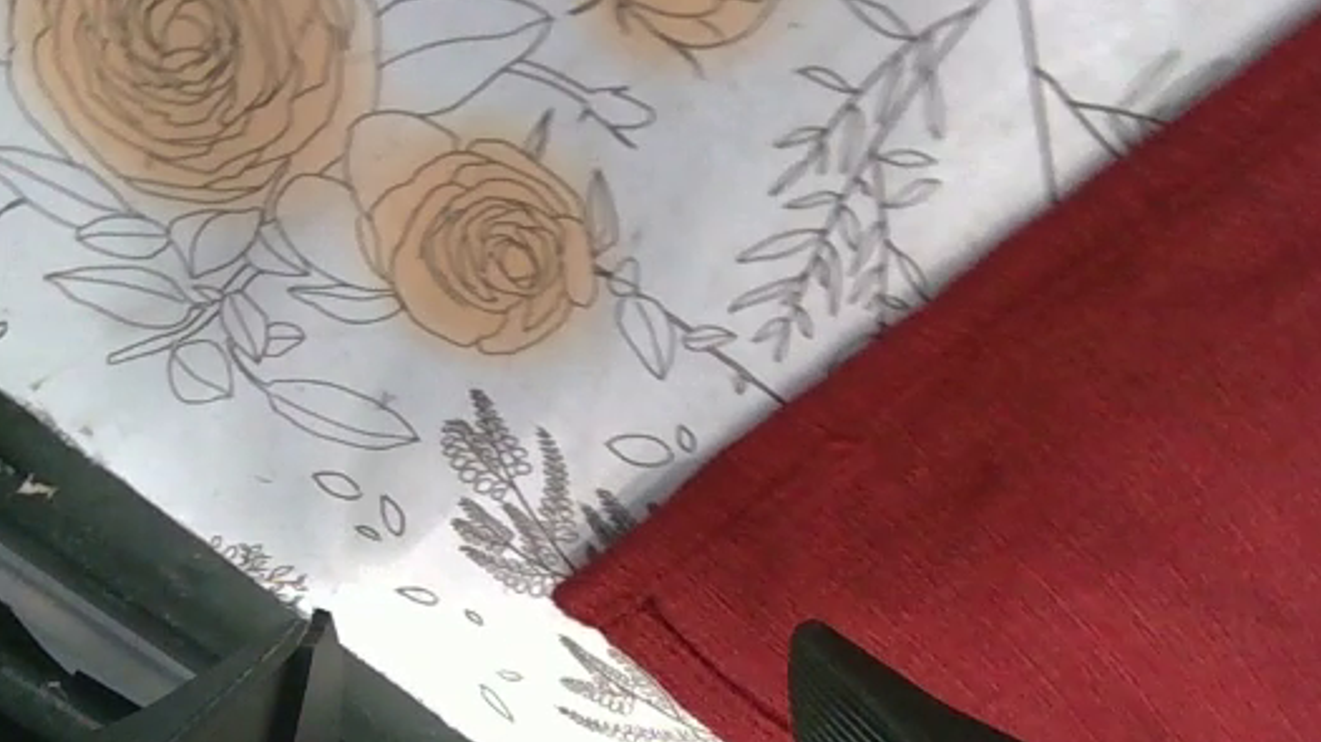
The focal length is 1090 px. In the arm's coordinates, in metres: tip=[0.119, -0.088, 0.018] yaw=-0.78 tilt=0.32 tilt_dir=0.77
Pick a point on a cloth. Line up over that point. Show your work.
Cloth: at (1198, 496)
Spot straight below the gripper: (555, 588)
Error right in the picture ≈ 0.090 m
Error up in the picture ≈ 0.016 m
Picture right, in the arm's axes = (cos(yaw), sin(yaw)) = (cos(-0.78), sin(-0.78)) = (0.711, -0.703)
Picture up, in the arm's axes = (-sin(yaw), cos(yaw)) = (0.703, 0.711)
Move = error right × picture right + error up × picture up = 0.090 × (0.711, -0.703) + 0.016 × (0.703, 0.711) = (0.075, -0.052) m
Target = tip + move = (0.119, -0.088) + (0.075, -0.052) = (0.194, -0.140) m
Length of the move = √(0.075² + (-0.052)²) = 0.091 m
Lined up before moving (within 0.02 m)? 0.091 ≥ 0.02, so no
